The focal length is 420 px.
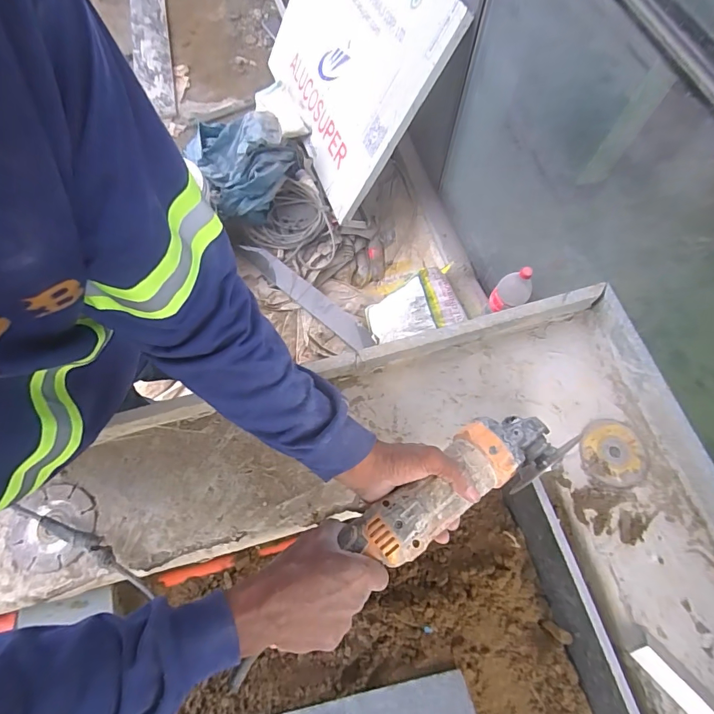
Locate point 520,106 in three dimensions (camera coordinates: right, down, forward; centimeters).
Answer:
(57.8, -88.5, 147.3)

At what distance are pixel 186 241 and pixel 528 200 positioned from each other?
67.64 inches

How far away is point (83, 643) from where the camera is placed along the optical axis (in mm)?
302

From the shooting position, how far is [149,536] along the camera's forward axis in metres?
0.521

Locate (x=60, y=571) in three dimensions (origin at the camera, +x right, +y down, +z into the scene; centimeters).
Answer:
(-35.7, 25.8, 50.3)

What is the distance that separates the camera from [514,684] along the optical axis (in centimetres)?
52.4

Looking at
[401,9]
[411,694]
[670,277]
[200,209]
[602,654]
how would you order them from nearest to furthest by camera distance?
1. [200,209]
2. [602,654]
3. [411,694]
4. [401,9]
5. [670,277]

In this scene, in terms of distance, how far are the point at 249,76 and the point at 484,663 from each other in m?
2.309

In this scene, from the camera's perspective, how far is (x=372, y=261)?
5.311ft

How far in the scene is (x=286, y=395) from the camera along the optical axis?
1.313 ft

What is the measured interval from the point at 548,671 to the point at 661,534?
0.715 feet

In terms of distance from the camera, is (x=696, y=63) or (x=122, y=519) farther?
(x=696, y=63)

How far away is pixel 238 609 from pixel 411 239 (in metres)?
1.509

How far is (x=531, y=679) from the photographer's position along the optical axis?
1.714ft

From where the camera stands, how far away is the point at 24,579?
49.8 centimetres

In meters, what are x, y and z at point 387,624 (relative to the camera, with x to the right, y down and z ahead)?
(0.039, 0.344, 0.536)

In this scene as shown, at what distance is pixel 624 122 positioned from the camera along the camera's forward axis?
4.604 ft

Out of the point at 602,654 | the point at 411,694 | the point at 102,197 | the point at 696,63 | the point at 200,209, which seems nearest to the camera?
the point at 102,197

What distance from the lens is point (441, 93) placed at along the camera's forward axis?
4.505 feet

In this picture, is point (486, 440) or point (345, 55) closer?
point (486, 440)

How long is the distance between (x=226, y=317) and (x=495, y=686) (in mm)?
556

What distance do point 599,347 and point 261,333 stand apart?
482 millimetres
